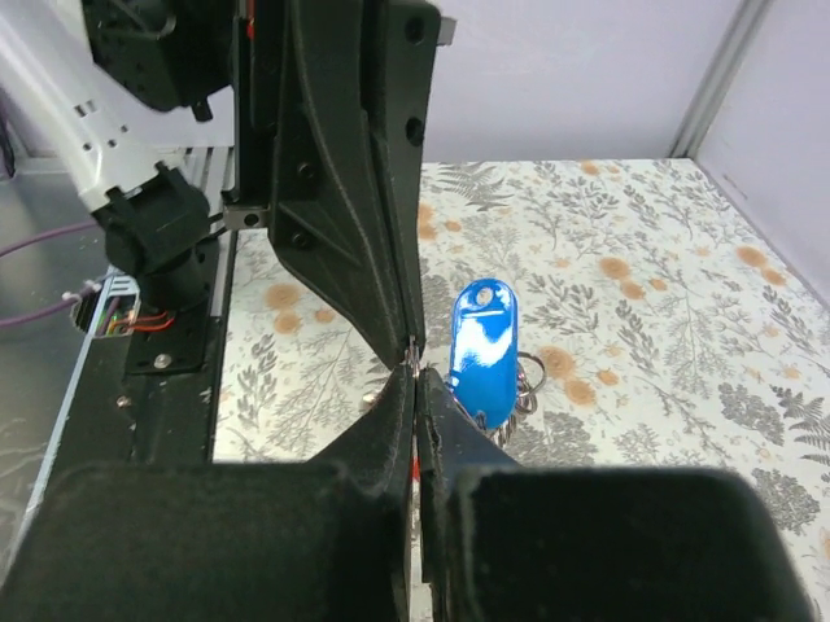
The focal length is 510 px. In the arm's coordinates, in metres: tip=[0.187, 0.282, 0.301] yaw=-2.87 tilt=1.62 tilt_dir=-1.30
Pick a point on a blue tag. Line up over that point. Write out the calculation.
Blue tag: pixel (485, 314)
Spot straight below the gripper: (390, 618)
Offset right in the picture ≈ 0.020 m
Offset up in the picture ≈ 0.020 m
Picture right, in the arm's axes = (cos(yaw), sin(yaw)) = (cos(-2.87), sin(-2.87)) = (-0.963, -0.268)
Picture up, in the arm's axes = (-sin(yaw), cos(yaw)) = (0.268, -0.963)
Move = offset right * picture right + offset up * picture up = 0.020 * (-0.963, -0.268) + 0.020 * (0.268, -0.963) = (-0.014, -0.025) m
Target = tip + move = (0.187, 0.282) + (-0.014, -0.025) = (0.173, 0.257) m
Distance to move = sqrt((-0.014)^2 + (-0.025)^2) = 0.029 m
Lined up before the move (within 0.02 m)? 0.029 >= 0.02, so no
